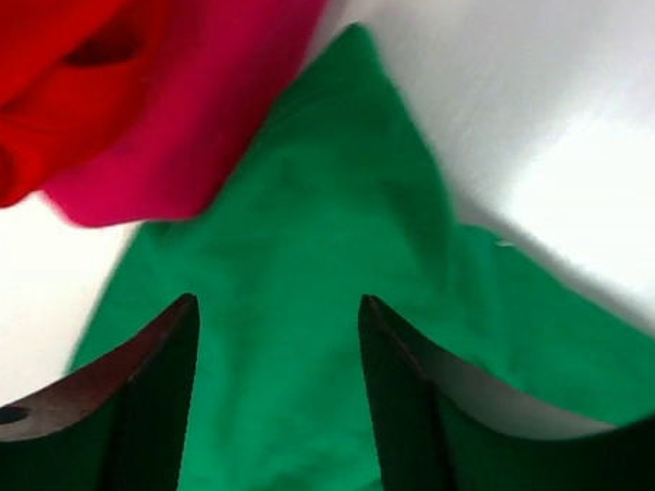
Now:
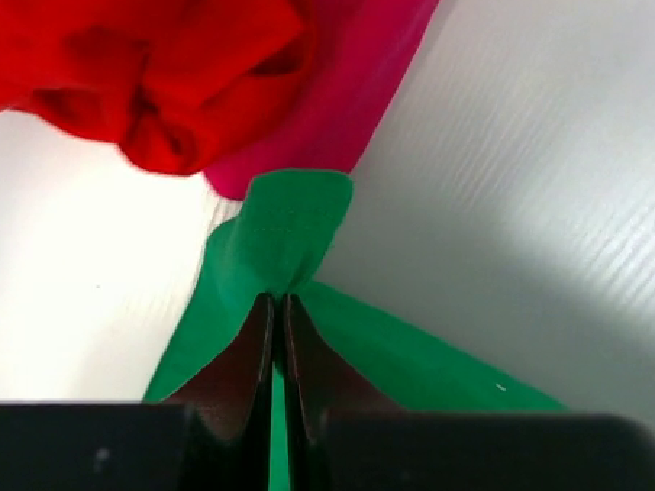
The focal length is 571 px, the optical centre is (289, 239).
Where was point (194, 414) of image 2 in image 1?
on the gripper
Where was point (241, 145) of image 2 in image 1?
[80, 159]
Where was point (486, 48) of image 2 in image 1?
[417, 3]
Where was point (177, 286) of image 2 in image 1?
[61, 309]
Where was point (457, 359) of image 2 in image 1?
hidden
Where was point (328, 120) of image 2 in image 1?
[201, 117]
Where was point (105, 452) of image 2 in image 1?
on the gripper
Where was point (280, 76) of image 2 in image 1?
[113, 63]
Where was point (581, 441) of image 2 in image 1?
on the gripper
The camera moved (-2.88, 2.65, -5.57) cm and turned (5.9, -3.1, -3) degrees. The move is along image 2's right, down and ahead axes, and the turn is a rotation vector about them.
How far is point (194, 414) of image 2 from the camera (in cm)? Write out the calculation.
Match in image 1: it moves with the camera, so can't triangulate
Estimated depth ≈ 3.5 cm
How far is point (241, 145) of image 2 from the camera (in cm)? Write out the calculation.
Match in image 1: (80, 159)
Lens distortion: small
Corrected for the turn = (80, 159) rotated by (-5.9, 3.1, 3) degrees = (119, 209)
Shift in x = 119 - 241 = -122 px
Pixels from centre = 119 - 289 = -170 px
Depth = (focal length × move right - pixels from centre × move ahead) / shift = (571 × (-2.88) - (-170) × (-5.57)) / (-122) = (-1644.48 - 946.9) / (-122) = -2591.38 / (-122) = 21.2 cm
